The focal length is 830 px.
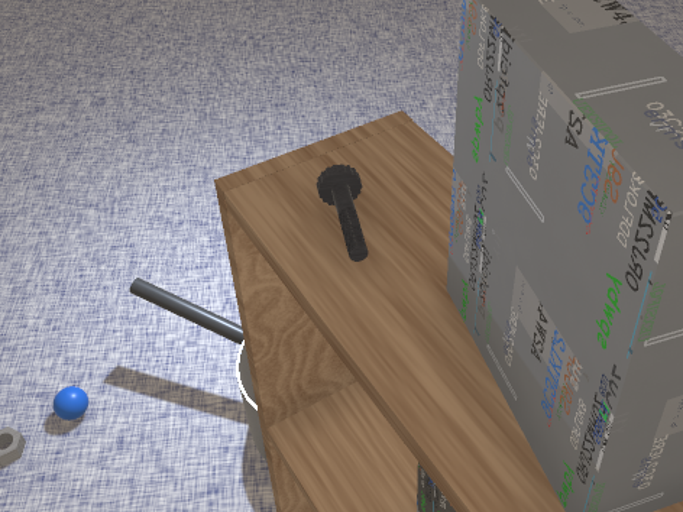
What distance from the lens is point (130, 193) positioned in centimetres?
144.6

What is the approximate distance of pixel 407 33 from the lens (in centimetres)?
180.5

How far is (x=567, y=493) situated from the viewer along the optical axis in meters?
0.37

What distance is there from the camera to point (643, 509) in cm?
37.2

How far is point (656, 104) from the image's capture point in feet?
0.91

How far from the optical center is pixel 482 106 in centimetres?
36.0

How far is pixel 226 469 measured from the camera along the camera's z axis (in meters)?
1.05

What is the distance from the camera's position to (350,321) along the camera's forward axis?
0.47 meters

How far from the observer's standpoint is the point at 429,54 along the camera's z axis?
1.74m
